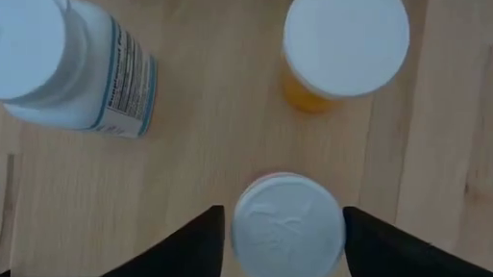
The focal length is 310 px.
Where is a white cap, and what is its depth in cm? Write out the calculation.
Location: (347, 33)
Endpoints: (283, 45), (407, 45)
Size in pixels = 407 - 283 = 124 px
Actual size ≈ 4.4 cm
Depth = focal length * actual size / size in pixels = 310 * 4.4 / 124 = 11.0 cm
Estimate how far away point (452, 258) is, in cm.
6.9
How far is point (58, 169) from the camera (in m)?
0.179
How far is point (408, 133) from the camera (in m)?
0.222
